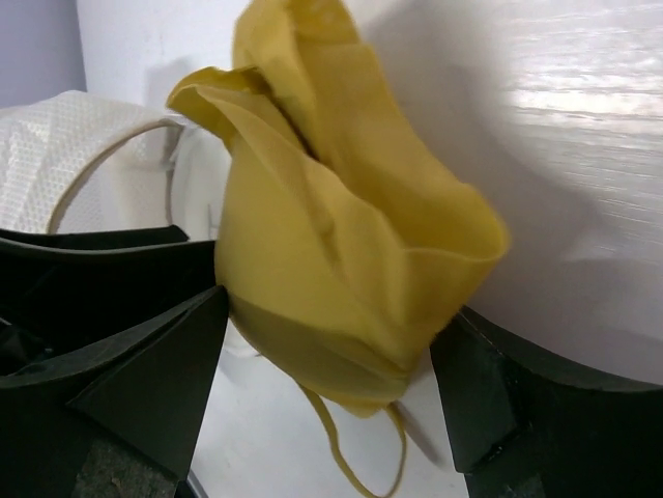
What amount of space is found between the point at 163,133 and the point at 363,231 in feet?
0.81

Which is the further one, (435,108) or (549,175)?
(435,108)

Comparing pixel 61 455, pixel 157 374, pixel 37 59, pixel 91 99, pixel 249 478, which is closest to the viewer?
pixel 61 455

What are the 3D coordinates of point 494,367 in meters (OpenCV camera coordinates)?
(0.032, 0.025, 0.083)

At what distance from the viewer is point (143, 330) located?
3.92 inches

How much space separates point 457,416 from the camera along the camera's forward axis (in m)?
0.11

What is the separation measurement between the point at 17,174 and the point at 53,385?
0.26 m

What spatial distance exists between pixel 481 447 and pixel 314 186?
71 millimetres

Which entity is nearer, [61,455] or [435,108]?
[61,455]

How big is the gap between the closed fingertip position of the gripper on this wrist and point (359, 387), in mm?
39

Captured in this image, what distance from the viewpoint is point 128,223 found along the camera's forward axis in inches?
12.30

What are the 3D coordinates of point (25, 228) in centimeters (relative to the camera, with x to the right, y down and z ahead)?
(-18.9, -1.1, 24.2)

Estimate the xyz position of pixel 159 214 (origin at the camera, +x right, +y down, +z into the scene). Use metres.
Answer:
(-0.144, -0.026, 0.323)

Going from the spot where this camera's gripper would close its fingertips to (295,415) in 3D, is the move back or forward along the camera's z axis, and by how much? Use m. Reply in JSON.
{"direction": "forward", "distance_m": 0.101}

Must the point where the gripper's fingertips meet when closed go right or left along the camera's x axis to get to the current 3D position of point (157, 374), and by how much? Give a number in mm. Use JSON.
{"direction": "left", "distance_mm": 37}

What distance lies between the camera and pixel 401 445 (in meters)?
0.18

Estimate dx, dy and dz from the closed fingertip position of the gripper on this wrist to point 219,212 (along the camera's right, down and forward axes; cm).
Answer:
(-7.9, -4.3, 13.3)

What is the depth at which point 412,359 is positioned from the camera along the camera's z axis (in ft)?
0.35

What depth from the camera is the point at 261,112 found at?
0.11m

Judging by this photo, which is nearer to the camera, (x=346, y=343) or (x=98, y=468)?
(x=98, y=468)

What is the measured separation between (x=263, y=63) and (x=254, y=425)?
264mm

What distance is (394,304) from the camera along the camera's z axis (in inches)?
3.76

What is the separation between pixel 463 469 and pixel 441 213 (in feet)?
0.22

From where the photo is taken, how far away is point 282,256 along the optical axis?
0.376 feet

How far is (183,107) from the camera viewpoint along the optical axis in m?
0.13

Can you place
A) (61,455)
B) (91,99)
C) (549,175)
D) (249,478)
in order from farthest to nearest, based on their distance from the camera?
1. (249,478)
2. (91,99)
3. (549,175)
4. (61,455)

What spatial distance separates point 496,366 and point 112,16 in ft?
1.61
